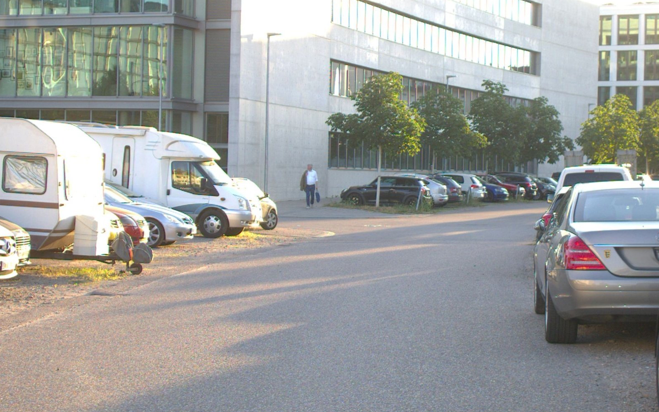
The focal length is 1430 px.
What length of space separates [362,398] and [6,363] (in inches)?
135

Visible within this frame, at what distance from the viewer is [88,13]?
60.5 meters

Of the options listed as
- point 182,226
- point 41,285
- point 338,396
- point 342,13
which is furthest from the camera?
point 342,13

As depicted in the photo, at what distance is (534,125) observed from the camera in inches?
3024

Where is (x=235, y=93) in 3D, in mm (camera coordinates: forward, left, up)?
(60424, 3965, 4747)

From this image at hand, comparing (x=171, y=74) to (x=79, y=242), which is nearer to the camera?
(x=79, y=242)

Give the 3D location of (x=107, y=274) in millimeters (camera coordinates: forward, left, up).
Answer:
(21942, 3401, -1047)

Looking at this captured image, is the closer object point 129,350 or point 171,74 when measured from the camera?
point 129,350

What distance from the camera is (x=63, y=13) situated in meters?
60.9

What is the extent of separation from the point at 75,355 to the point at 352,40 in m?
58.3

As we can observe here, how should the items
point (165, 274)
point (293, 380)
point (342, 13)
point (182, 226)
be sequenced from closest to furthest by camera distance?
point (293, 380) → point (165, 274) → point (182, 226) → point (342, 13)

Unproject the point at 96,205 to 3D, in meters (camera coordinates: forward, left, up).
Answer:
(22.98, 3.76, 0.01)

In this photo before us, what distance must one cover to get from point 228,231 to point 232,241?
1670 millimetres

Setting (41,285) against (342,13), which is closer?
(41,285)

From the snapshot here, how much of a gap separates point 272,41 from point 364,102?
13.4m

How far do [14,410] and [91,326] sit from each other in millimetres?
5442

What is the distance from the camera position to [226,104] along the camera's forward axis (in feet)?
198

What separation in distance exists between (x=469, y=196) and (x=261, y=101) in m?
11.4

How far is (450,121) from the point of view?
66380 mm

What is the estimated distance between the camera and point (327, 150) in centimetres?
6699

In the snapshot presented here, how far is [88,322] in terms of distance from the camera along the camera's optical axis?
50.2 feet

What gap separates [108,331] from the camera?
14433 mm

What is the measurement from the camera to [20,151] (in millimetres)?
22079
